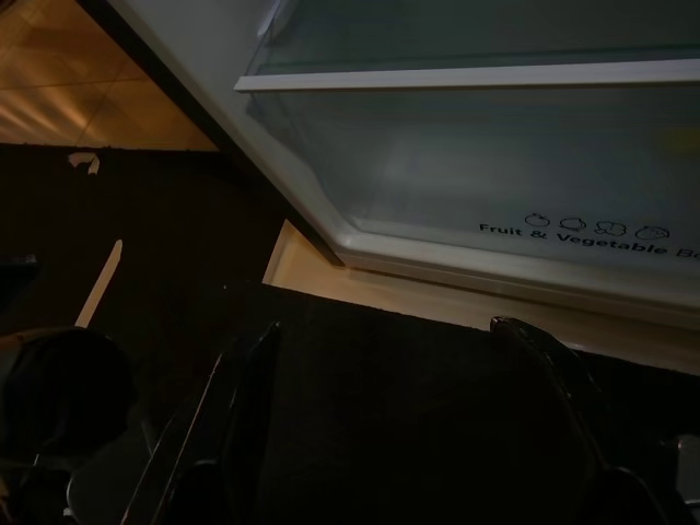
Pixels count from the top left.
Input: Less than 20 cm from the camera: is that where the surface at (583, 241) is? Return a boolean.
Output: False
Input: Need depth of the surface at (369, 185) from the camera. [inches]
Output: Approx. 15.5 in
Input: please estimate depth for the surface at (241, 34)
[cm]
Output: Approx. 31.2 cm
